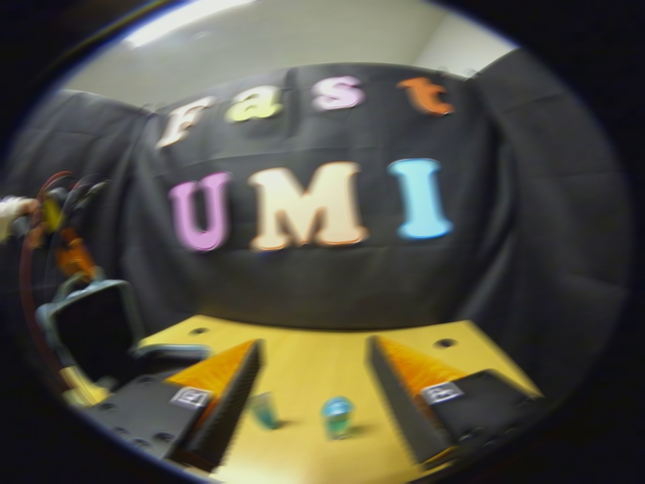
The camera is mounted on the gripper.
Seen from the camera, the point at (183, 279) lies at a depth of 72.4 centimetres.
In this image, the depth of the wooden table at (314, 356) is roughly 53.2 centimetres.
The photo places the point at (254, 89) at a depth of 78.3 centimetres.
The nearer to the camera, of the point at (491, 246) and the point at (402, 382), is the point at (402, 382).
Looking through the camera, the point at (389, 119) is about 68.7 centimetres away.
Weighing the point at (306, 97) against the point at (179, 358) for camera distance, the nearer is the point at (179, 358).
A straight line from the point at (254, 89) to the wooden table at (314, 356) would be 130.9 centimetres long.
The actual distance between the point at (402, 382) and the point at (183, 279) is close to 88.6 centimetres.
